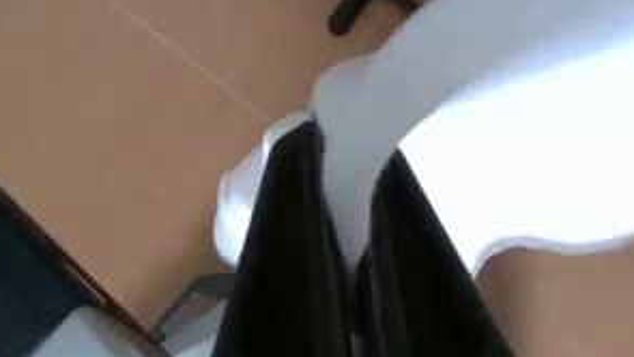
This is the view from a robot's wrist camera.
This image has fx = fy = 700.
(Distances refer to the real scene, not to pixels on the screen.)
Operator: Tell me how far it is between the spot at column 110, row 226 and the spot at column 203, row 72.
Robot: 14.4in
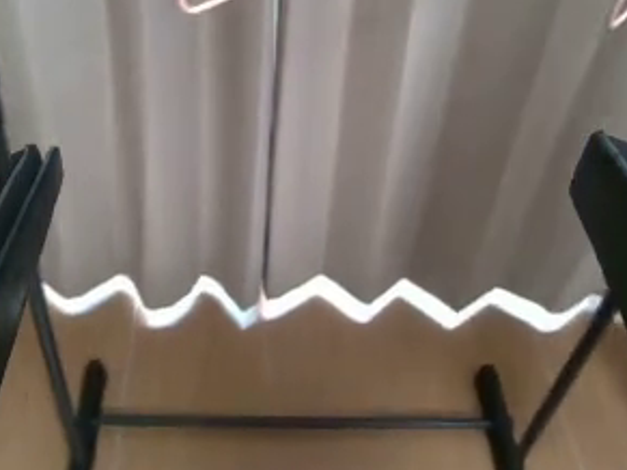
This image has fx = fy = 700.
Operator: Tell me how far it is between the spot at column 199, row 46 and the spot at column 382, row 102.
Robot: 12.2in
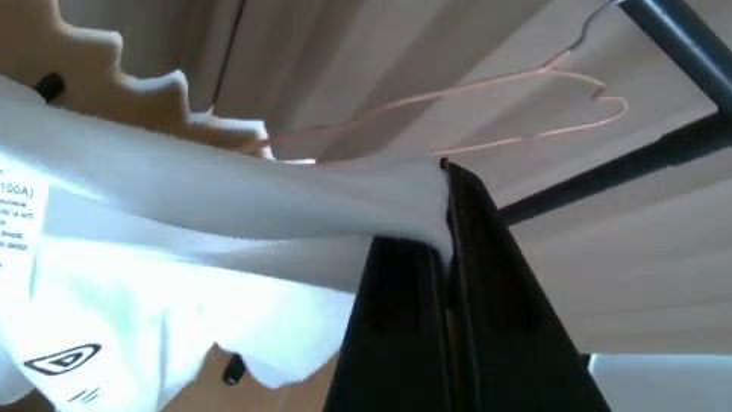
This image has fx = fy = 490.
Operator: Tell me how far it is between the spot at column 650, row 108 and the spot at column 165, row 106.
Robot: 44.4in
